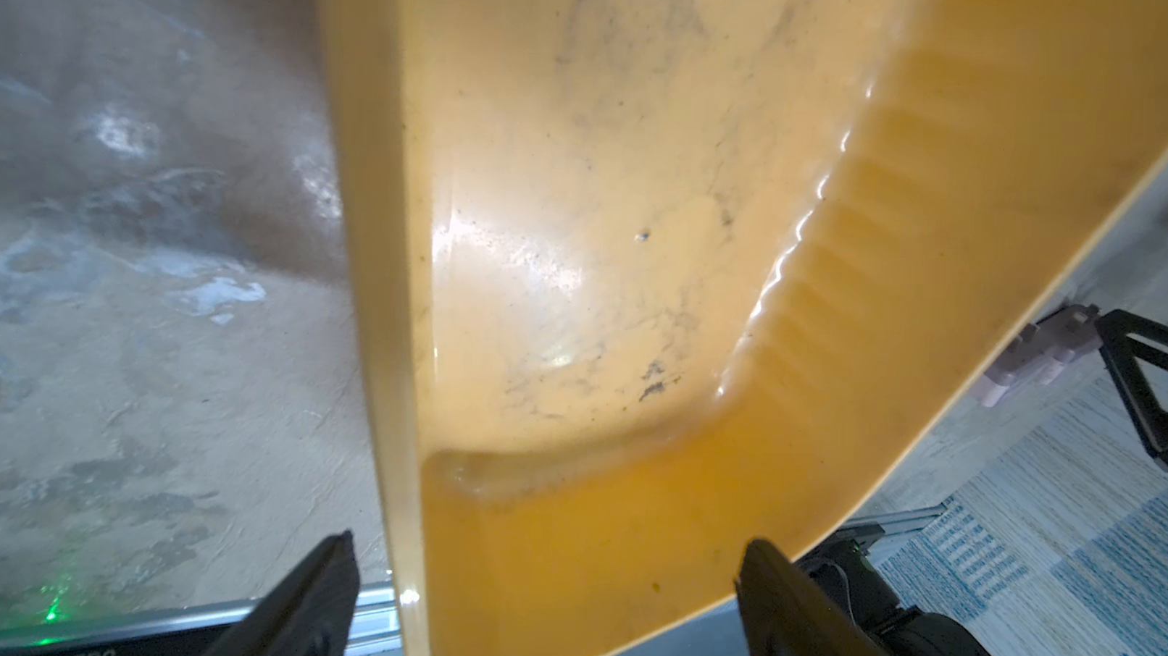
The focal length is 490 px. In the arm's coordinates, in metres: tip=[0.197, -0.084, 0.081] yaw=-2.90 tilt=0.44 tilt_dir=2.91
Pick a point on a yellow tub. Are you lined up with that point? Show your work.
Yellow tub: at (746, 124)
Where the gripper would land: (471, 337)
Gap right in the picture ≈ 0.083 m
Gap up in the picture ≈ 0.049 m
Picture right, in the arm's axes = (cos(yaw), sin(yaw)) = (cos(-2.90), sin(-2.90)) = (-0.971, -0.239)
Picture up, in the arm's axes = (-sin(yaw), cos(yaw)) = (0.239, -0.971)
Move = gap right * picture right + gap up * picture up = 0.083 * (-0.971, -0.239) + 0.049 * (0.239, -0.971) = (-0.069, -0.067) m
Target = tip + move = (0.197, -0.084) + (-0.069, -0.067) = (0.128, -0.151) m
Distance to move = sqrt((-0.069)^2 + (-0.067)^2) = 0.096 m
Lined up (within 0.02 m)? 0.096 >= 0.02, so no
